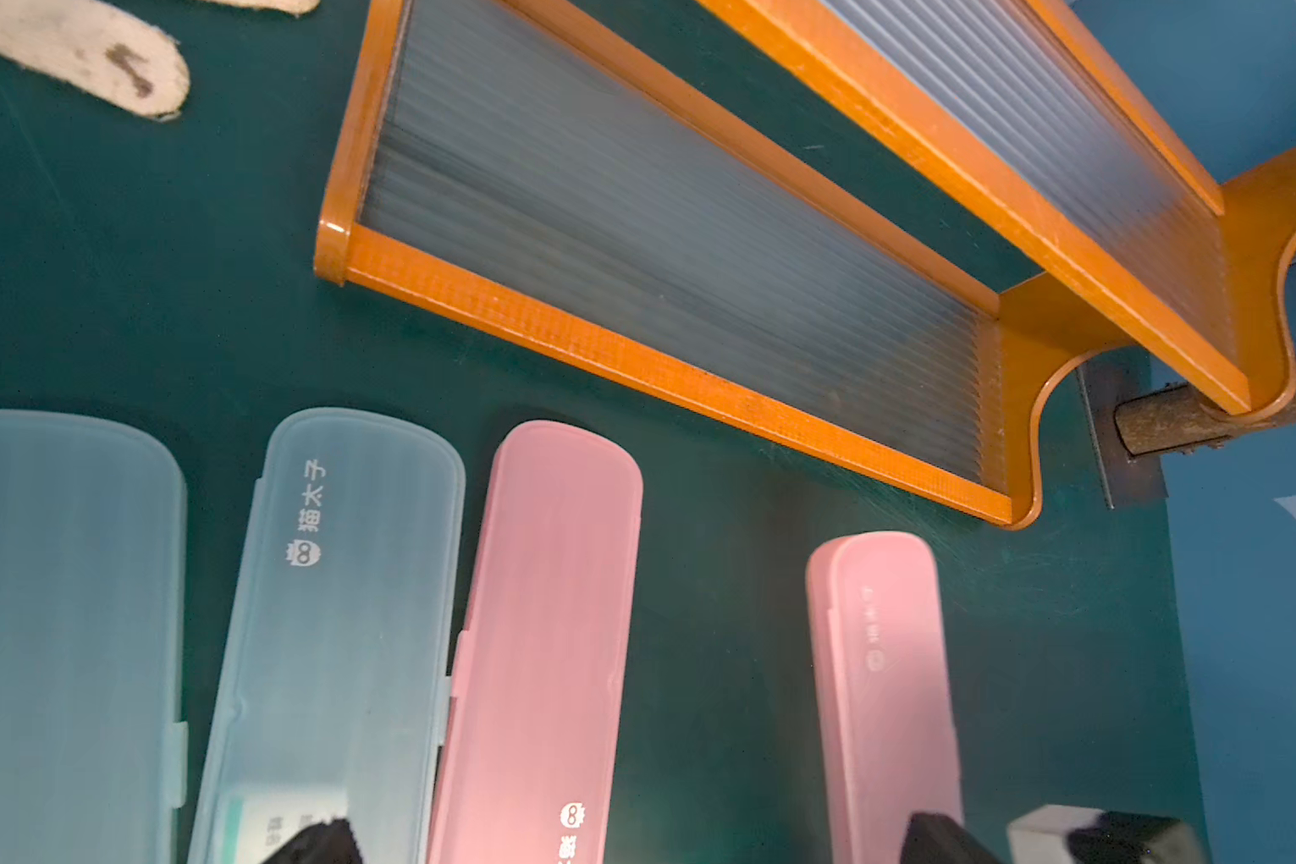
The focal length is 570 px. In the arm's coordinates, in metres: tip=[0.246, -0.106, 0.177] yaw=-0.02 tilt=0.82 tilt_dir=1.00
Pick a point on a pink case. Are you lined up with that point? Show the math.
Pink case: at (542, 659)
Where the gripper would land if lowered vertically: (441, 711)
Offset right in the image ≈ 0.041 m
Offset up in the image ≈ 0.018 m
Image right, in the arm's axes = (cos(yaw), sin(yaw)) = (cos(-0.02), sin(-0.02)) = (1.000, -0.020)
Image up, in the arm's axes = (-sin(yaw), cos(yaw)) = (0.020, 1.000)
Move = offset right * image right + offset up * image up = 0.041 * (1.000, -0.020) + 0.018 * (0.020, 1.000) = (0.041, 0.017) m
Goal = tip + move = (0.246, -0.106) + (0.041, 0.017) = (0.287, -0.089) m
Length of the move = sqrt(0.041^2 + 0.017^2) = 0.044 m
Lined up (within 0.02 m)? 0.044 >= 0.02, so no
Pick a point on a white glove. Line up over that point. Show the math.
White glove: at (93, 35)
Where the gripper would land if lowered vertically: (441, 711)
Offset right in the image ≈ -0.138 m
Offset up in the image ≈ 0.230 m
Image right, in the arm's axes = (cos(yaw), sin(yaw)) = (cos(-0.02), sin(-0.02)) = (1.000, -0.020)
Image up, in the arm's axes = (-sin(yaw), cos(yaw)) = (0.020, 1.000)
Move = offset right * image right + offset up * image up = -0.138 * (1.000, -0.020) + 0.230 * (0.020, 1.000) = (-0.133, 0.233) m
Goal = tip + move = (0.246, -0.106) + (-0.133, 0.233) = (0.113, 0.127) m
Length of the move = sqrt((-0.133)^2 + 0.233^2) = 0.268 m
Lined up already (within 0.02 m)? 0.268 >= 0.02, so no
